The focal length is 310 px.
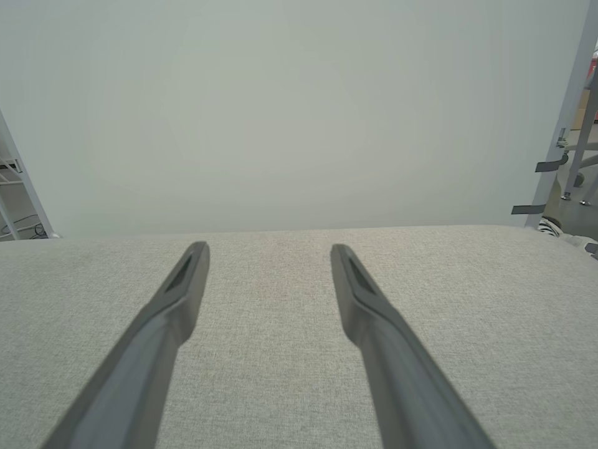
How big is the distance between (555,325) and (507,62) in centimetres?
48.2

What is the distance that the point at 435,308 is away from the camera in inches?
12.34

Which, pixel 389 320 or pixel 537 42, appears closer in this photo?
pixel 389 320

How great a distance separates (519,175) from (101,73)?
2.890 feet

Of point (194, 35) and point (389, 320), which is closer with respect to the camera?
point (389, 320)

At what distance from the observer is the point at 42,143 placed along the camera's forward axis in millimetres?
649

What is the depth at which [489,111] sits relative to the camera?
0.61 m

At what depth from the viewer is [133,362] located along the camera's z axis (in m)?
0.06

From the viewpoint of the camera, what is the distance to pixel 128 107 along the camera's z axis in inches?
23.90

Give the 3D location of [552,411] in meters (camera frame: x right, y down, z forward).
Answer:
(0.175, 0.129, 0.226)

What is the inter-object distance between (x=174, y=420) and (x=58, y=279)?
0.28 metres

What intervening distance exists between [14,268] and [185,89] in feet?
1.43

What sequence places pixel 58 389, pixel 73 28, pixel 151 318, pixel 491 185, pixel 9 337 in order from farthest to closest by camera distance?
pixel 491 185 → pixel 73 28 → pixel 9 337 → pixel 58 389 → pixel 151 318

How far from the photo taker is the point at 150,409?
0.197 feet

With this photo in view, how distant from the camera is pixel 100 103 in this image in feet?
1.98

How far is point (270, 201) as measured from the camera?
0.70 metres

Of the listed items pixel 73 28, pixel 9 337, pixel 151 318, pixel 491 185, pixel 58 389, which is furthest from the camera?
pixel 491 185

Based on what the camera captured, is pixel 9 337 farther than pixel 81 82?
No

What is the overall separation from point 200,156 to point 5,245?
1.333 feet

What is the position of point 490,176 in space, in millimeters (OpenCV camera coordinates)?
(388, -98, 673)

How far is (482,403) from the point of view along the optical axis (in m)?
0.23

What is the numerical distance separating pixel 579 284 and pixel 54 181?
994mm

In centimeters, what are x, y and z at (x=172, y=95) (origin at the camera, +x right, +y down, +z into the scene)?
(-25.7, -26.5, 59.5)
